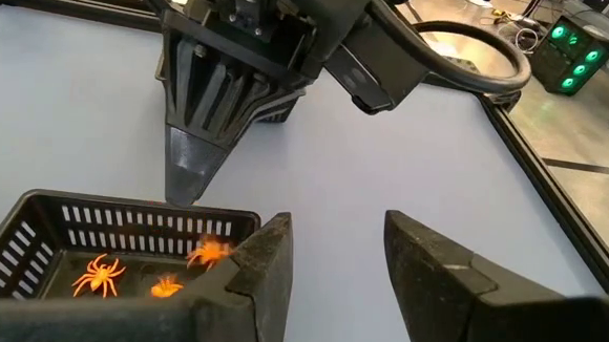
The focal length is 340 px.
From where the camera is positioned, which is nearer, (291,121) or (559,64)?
(291,121)

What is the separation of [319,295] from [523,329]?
238 millimetres

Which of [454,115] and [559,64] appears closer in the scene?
[454,115]

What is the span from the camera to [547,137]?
238.9 cm

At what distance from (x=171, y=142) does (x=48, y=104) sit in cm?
29.7

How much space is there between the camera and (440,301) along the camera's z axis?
0.234 feet

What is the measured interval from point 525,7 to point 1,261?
5185 mm

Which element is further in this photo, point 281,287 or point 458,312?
point 281,287

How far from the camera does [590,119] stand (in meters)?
2.784

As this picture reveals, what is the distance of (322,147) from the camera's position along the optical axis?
0.402 metres

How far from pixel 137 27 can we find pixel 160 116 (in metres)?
0.207

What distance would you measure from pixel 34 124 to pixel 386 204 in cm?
36.1

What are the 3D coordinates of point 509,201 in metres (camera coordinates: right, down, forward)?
(0.248, 0.037, 0.409)

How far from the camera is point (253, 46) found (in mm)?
128

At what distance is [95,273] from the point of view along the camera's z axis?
0.238 m

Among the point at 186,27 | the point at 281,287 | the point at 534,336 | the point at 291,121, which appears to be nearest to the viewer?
the point at 534,336

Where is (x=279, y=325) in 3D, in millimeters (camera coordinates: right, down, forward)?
(-6, 39, 85)

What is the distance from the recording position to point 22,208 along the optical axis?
0.211m

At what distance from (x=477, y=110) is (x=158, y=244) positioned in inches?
20.15

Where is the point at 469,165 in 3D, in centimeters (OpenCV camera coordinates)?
(21.5, -0.8, 44.1)

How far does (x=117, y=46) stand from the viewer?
0.451 m

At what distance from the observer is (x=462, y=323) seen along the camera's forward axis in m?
0.063

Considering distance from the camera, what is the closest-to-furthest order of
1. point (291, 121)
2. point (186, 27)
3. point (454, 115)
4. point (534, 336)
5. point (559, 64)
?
point (534, 336) → point (186, 27) → point (291, 121) → point (454, 115) → point (559, 64)
